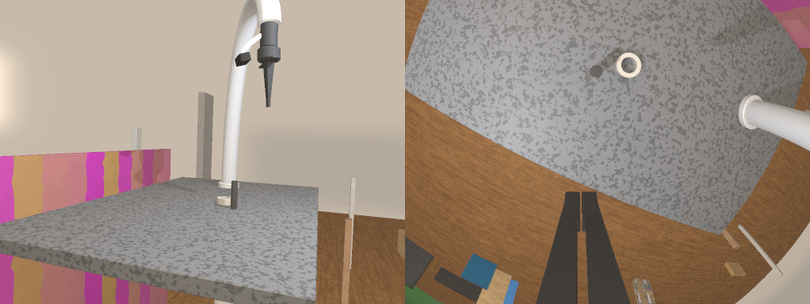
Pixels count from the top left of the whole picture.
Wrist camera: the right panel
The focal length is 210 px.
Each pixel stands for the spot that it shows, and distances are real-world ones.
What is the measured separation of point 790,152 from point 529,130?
8.469 ft

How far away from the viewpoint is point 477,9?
304mm

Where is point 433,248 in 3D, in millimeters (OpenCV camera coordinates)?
(-2038, 1269, 1681)

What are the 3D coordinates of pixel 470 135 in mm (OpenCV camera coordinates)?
(-1004, -105, 1277)

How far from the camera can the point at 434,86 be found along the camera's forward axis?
34.7 cm

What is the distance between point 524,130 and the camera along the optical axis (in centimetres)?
41.3

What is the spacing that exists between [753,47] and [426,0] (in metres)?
2.061

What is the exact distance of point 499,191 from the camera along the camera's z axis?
1.461m

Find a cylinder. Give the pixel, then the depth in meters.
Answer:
(596, 71), 0.310 meters

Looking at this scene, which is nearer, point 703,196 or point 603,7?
point 603,7

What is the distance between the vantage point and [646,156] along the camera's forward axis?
0.464 meters

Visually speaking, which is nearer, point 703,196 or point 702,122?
point 702,122

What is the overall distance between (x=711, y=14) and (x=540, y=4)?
38.7 centimetres

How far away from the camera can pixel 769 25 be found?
0.379m

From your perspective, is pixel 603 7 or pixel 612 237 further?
pixel 612 237

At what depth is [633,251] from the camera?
182.5 cm

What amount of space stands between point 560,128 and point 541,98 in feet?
0.243

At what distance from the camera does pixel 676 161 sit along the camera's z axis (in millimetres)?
478
